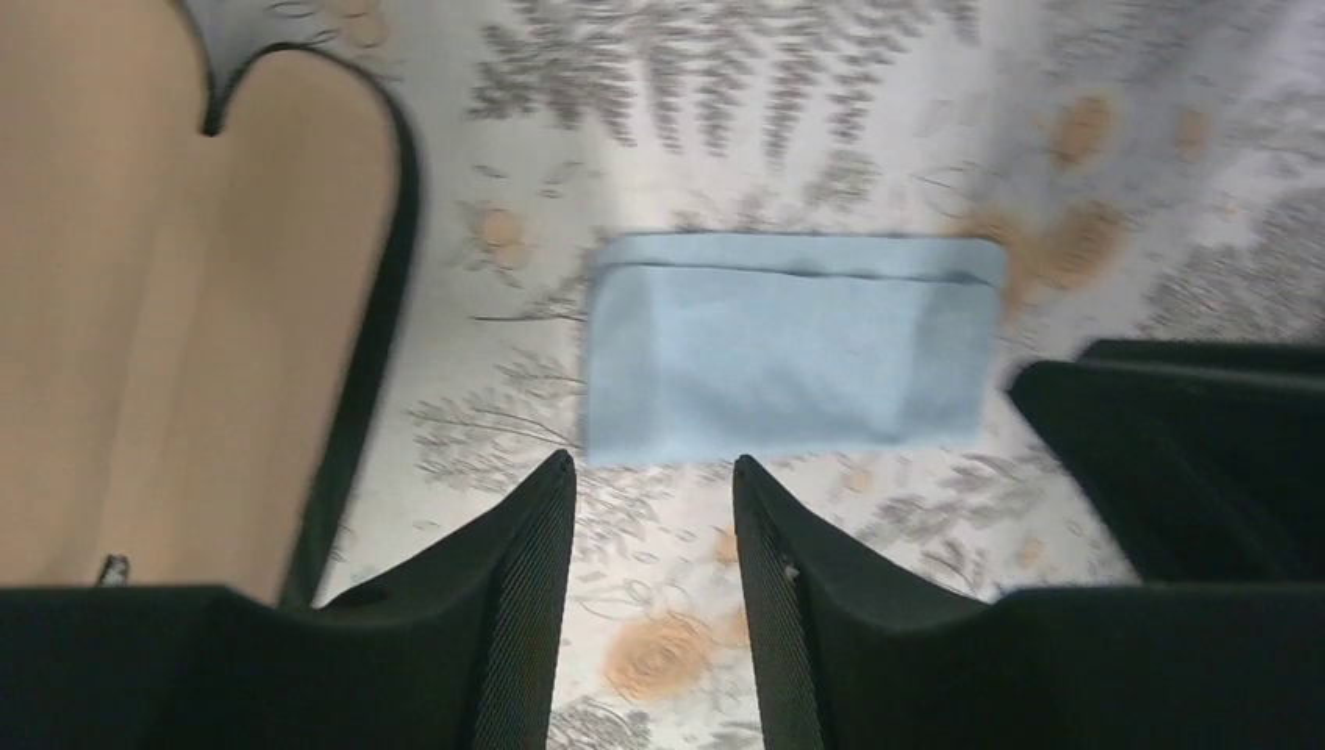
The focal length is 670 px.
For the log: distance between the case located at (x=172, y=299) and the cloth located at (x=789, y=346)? It comes to 16.6 centimetres.
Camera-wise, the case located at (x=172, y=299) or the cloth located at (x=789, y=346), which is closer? The case, it seems.
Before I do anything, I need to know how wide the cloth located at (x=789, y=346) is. I'd say 7.3 centimetres.
